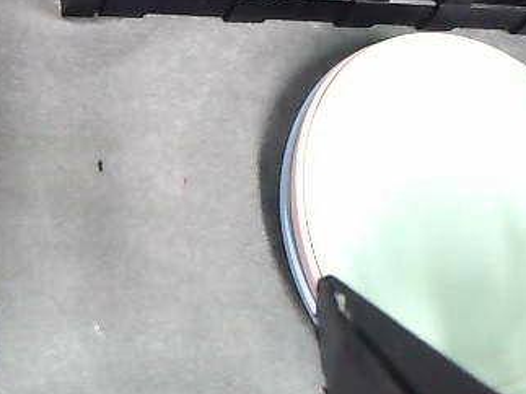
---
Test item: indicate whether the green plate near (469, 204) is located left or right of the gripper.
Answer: Right
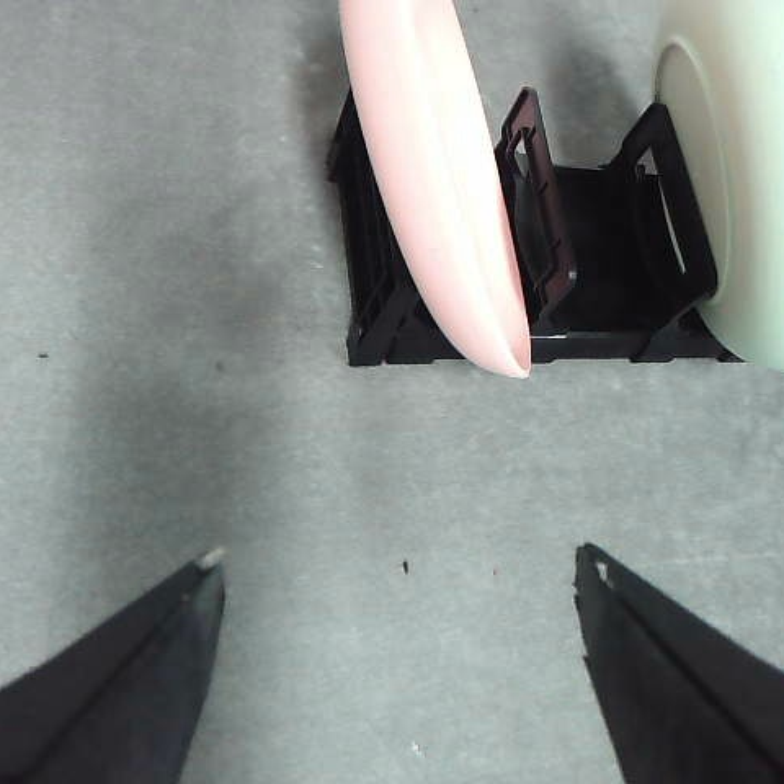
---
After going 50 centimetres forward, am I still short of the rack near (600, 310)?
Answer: No
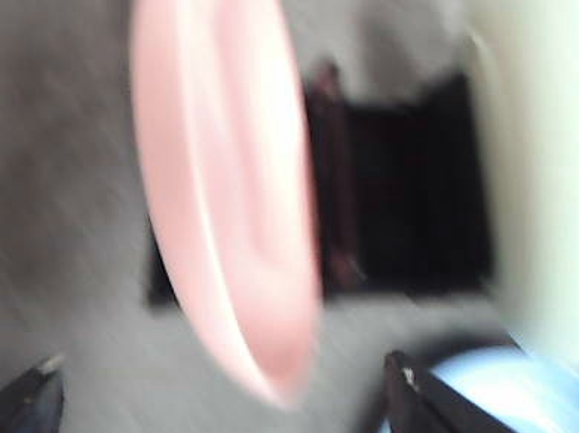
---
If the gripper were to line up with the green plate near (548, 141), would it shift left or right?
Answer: Right
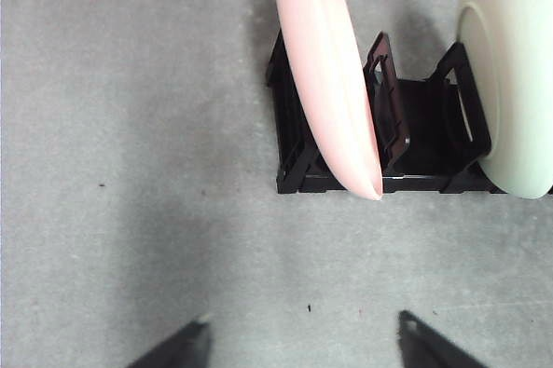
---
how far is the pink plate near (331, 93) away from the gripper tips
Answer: About 14.5 centimetres
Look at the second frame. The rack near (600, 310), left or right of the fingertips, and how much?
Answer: Right by 10.4 centimetres
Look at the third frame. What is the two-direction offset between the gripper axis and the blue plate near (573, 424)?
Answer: Right by 20.2 centimetres, down by 18.2 centimetres
